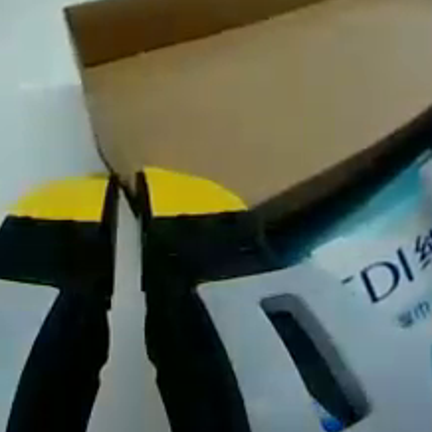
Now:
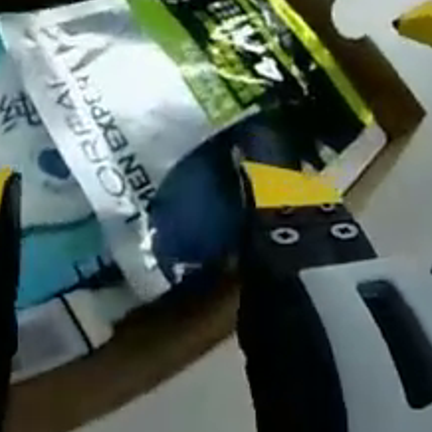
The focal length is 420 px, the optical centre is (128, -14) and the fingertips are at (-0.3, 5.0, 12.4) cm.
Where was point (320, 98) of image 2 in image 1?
out of view
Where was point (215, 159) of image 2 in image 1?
out of view
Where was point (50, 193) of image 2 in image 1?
out of view
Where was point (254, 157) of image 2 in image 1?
out of view
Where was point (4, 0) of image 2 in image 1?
[402, 149]
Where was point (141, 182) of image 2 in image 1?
out of view
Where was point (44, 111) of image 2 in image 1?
out of view
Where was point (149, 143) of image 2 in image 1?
out of view
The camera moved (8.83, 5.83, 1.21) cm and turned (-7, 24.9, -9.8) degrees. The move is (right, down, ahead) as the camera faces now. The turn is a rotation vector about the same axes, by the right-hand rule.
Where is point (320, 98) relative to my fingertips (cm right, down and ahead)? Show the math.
In image 1: out of view, so can't triangulate
Depth ≈ 18.9 cm
Right of the camera ≈ 9.6 cm
Down from the camera ≈ 5.6 cm
From the fingertips = (right, down, depth) - fingertips = (9.6, 5.6, 18.9) - (-0.3, 5.0, 12.4) = (9.9, 0.6, 6.5) cm
Between the fingers? no
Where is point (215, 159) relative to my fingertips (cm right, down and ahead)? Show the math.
In image 1: out of view, so can't triangulate
Depth ≈ 14.8 cm
Right of the camera ≈ 3.3 cm
Down from the camera ≈ 6.6 cm
From the fingertips = (right, down, depth) - fingertips = (3.3, 6.6, 14.8) - (-0.3, 5.0, 12.4) = (3.6, 1.6, 2.4) cm
Between the fingers? no
